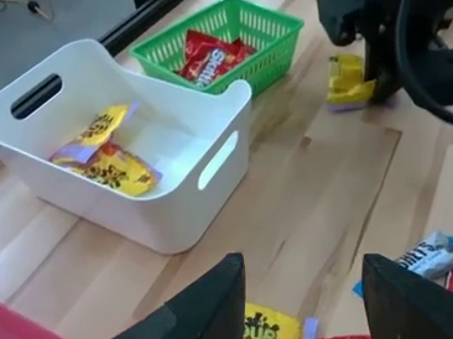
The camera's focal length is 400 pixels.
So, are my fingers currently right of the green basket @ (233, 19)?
yes
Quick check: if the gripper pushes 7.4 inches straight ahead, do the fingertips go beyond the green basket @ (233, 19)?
no
